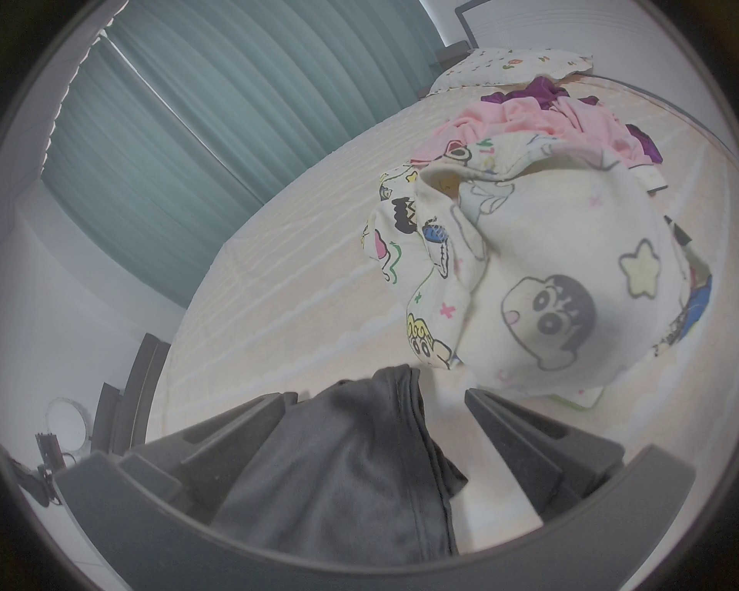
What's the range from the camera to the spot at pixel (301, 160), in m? 1.166 m
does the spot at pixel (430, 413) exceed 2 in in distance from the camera yes
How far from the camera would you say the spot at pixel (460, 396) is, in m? 0.110 m
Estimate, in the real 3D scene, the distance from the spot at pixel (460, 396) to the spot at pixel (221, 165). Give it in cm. 172.1 cm
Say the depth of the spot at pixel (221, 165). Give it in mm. 1033 mm
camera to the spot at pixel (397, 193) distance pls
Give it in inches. 7.6 in
